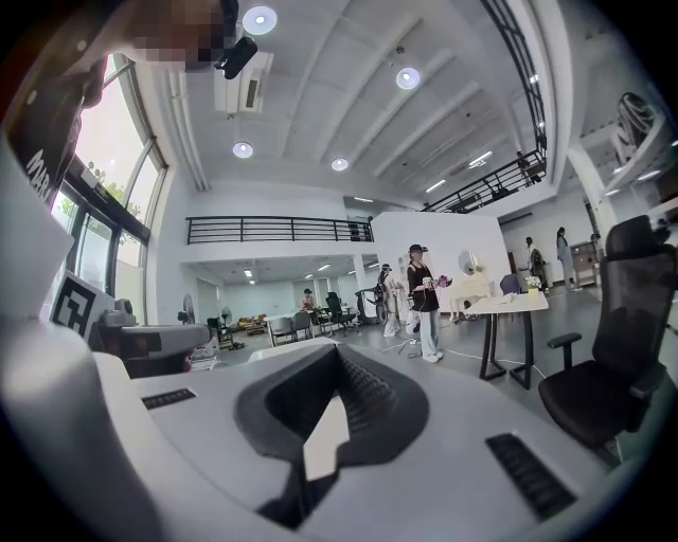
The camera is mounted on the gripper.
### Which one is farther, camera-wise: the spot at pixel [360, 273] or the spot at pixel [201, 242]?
the spot at pixel [360, 273]

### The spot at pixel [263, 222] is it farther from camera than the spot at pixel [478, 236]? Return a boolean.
true

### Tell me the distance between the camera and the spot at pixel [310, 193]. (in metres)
5.32m

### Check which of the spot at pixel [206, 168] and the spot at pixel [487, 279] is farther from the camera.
the spot at pixel [206, 168]

